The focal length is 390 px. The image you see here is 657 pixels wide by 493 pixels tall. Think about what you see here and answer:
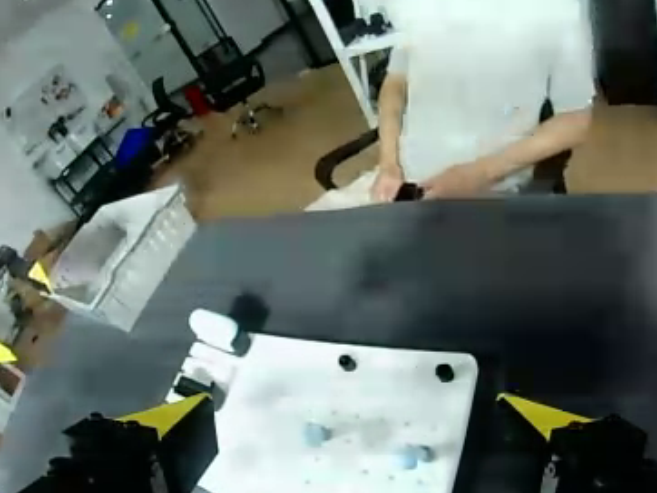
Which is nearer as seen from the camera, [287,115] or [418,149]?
[418,149]

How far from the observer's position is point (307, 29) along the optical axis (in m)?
3.56

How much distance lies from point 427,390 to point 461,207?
0.20 m

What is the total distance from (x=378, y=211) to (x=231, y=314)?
204mm

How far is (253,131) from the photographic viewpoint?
318.6cm

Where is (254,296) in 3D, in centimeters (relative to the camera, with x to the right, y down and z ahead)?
(-8.3, 5.5, 42.5)

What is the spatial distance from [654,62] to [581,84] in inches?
57.55

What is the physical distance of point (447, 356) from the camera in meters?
0.26

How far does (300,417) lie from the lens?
0.28m

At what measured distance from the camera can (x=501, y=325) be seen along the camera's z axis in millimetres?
266

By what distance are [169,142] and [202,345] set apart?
4225 millimetres

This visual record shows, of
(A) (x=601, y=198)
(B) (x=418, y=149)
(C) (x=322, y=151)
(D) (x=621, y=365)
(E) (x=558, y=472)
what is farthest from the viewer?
(C) (x=322, y=151)

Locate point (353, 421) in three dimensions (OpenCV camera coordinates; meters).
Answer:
(0.016, 0.128, 0.262)

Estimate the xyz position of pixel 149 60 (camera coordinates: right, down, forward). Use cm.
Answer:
(-244.8, -250.8, 434.5)

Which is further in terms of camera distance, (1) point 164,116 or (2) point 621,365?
(1) point 164,116

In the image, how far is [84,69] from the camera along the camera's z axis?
3757 millimetres

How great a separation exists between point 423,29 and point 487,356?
23.23 inches

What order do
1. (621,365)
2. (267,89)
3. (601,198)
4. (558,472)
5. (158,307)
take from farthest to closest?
1. (267,89)
2. (158,307)
3. (601,198)
4. (621,365)
5. (558,472)

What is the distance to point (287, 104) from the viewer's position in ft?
10.93

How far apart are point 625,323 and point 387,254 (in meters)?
0.23

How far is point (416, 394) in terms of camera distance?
254 mm

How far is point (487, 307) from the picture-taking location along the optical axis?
284 mm

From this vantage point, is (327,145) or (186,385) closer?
(186,385)
